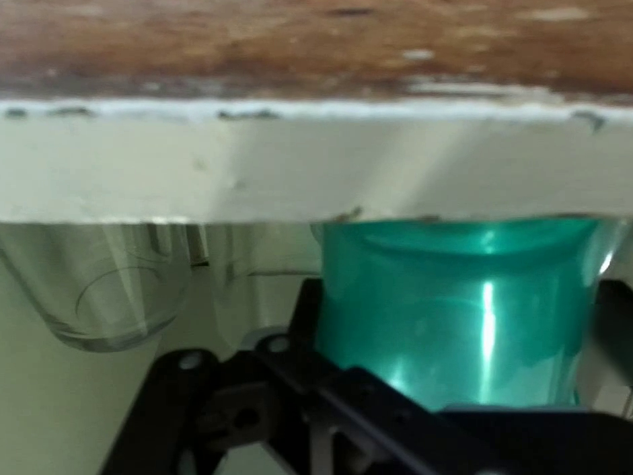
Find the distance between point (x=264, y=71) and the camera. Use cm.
8.9 centimetres
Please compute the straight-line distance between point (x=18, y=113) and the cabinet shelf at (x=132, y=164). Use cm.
1.7 centimetres
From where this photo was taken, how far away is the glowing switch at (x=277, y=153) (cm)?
I can't find the glowing switch in this picture.
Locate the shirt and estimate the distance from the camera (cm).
I can't spot any shirt.
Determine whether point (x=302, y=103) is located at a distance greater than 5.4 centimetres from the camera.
Yes
